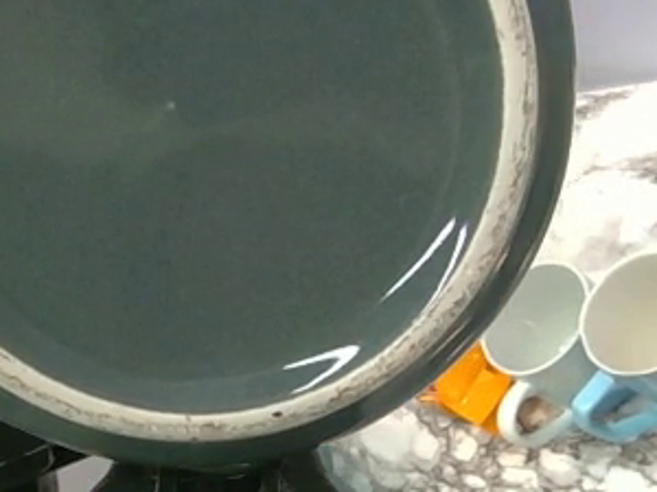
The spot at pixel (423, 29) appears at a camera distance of 99 millimeters.
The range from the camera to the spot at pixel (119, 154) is 98 millimeters.
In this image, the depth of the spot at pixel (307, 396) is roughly 101 millimeters.
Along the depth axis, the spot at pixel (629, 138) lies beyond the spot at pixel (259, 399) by 648 millimeters.
